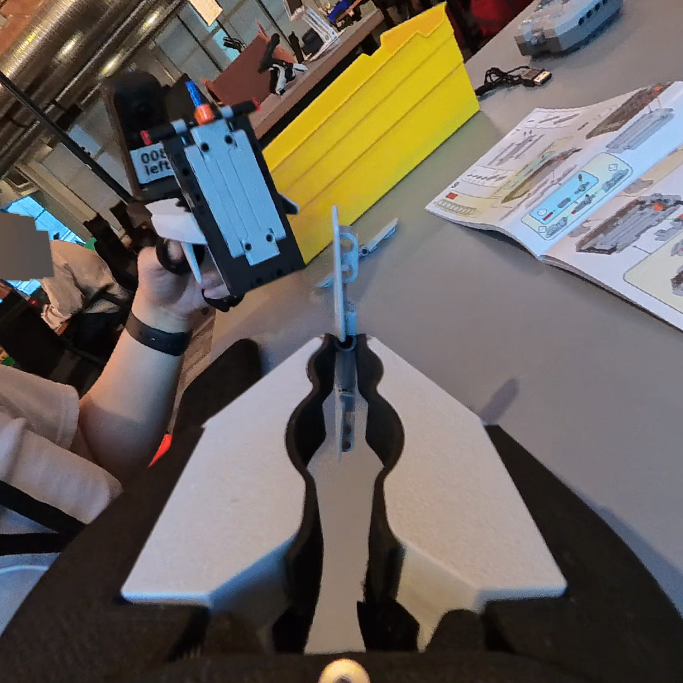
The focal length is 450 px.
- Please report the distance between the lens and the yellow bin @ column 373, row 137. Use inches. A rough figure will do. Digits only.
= 19
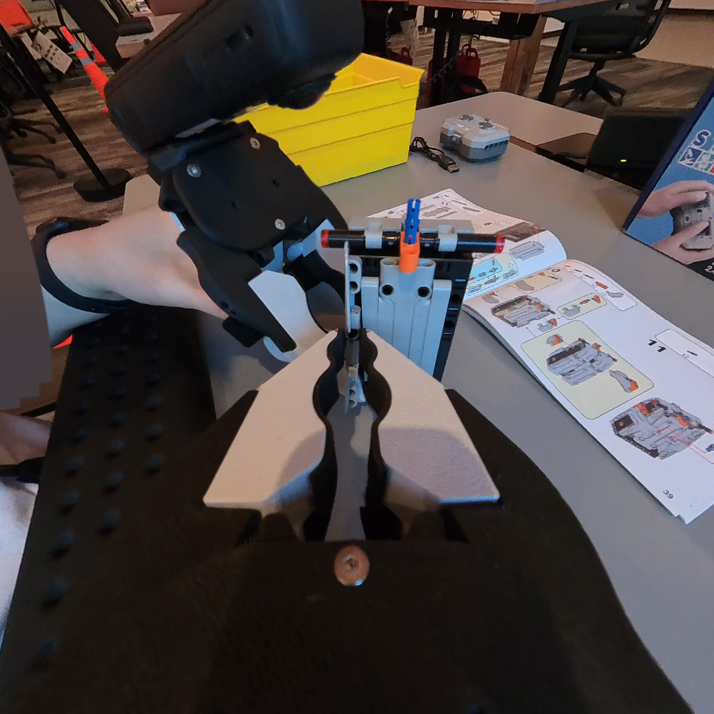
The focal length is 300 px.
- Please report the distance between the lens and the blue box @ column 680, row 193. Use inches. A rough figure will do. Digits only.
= 10
